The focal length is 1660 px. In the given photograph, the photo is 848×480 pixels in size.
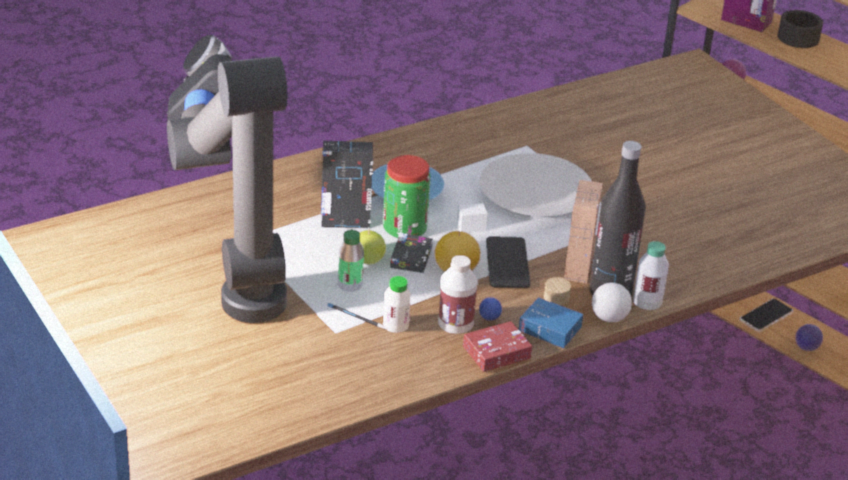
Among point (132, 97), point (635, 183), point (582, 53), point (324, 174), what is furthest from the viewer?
point (582, 53)

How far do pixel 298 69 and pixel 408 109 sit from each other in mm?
399

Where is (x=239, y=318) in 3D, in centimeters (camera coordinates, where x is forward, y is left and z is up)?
(277.9, 30.9, -13.2)

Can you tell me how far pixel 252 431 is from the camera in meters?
2.566

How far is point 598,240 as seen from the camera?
9.298 feet

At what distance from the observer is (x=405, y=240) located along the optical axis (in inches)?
116.80

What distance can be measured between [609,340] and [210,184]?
825mm

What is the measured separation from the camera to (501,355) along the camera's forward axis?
106.64 inches

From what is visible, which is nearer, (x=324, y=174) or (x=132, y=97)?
(x=324, y=174)

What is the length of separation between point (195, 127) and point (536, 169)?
775mm

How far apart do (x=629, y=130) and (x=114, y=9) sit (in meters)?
2.496

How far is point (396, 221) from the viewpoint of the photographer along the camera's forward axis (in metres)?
2.980

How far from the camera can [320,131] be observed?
480.7 centimetres

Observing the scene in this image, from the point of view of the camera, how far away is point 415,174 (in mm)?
2933

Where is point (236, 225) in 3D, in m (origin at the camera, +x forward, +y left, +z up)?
(2.709, 0.306, 0.024)

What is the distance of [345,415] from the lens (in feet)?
8.557

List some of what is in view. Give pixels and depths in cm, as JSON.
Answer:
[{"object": "bottle", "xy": [620, 226], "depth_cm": 278.6}, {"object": "block", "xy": [472, 217], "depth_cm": 301.6}]

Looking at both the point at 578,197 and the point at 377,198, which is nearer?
the point at 578,197
